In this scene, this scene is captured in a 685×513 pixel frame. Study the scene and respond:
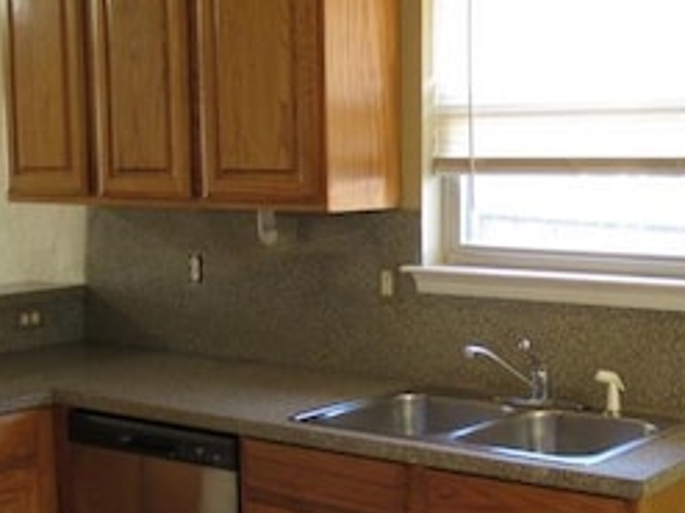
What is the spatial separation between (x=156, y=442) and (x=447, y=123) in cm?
112

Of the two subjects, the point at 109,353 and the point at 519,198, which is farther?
the point at 109,353

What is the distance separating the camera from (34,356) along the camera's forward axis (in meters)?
4.02

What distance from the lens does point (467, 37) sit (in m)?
3.36

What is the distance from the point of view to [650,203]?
3082 millimetres

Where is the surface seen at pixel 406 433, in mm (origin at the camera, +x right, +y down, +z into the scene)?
(154, 427, 3060)

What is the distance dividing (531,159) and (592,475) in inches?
41.8

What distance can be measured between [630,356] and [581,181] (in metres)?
0.47

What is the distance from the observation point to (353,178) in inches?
129

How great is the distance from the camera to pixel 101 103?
3.69m

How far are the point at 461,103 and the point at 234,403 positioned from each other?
3.20ft

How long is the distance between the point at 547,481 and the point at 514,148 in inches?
42.1

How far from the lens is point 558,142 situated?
10.5 ft

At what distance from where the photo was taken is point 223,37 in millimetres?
3388

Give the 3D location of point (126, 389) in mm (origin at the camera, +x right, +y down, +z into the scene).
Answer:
(-566, 353, 3422)

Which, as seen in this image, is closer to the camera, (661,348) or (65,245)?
(661,348)

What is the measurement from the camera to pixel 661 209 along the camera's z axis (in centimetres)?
306

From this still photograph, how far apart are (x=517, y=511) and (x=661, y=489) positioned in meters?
0.30

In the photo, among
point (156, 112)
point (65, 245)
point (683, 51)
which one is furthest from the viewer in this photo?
point (65, 245)

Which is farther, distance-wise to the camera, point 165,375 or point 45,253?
point 45,253

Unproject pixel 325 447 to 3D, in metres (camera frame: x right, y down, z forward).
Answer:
(-0.04, 0.43, 2.86)

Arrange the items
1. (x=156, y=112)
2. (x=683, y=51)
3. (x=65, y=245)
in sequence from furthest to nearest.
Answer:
1. (x=65, y=245)
2. (x=156, y=112)
3. (x=683, y=51)

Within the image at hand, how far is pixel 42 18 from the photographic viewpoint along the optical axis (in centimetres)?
379
